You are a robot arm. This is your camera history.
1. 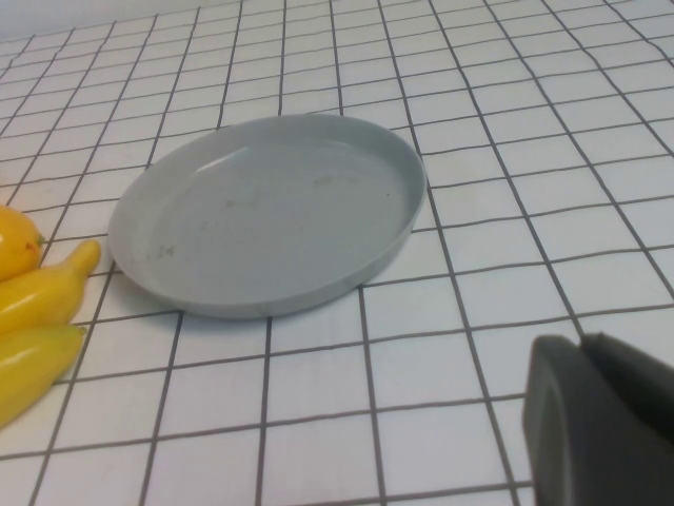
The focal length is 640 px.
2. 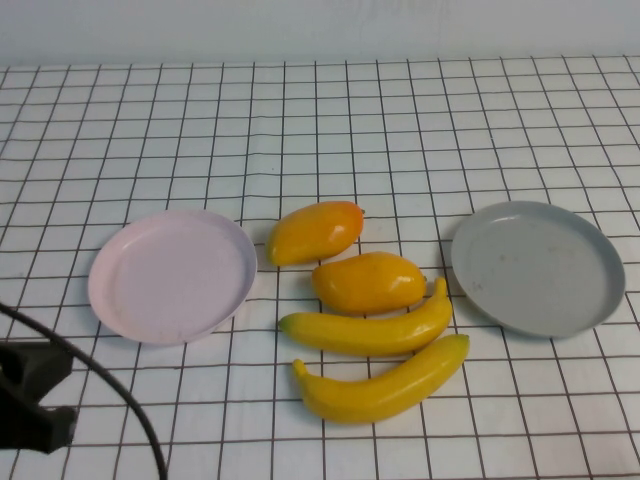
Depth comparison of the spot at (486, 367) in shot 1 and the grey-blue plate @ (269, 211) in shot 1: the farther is the grey-blue plate @ (269, 211) in shot 1.
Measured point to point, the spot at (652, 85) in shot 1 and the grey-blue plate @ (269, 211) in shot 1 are 289 millimeters apart.
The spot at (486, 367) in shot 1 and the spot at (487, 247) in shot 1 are 85 millimeters apart.
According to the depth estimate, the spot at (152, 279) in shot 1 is 364 millimeters from the camera.
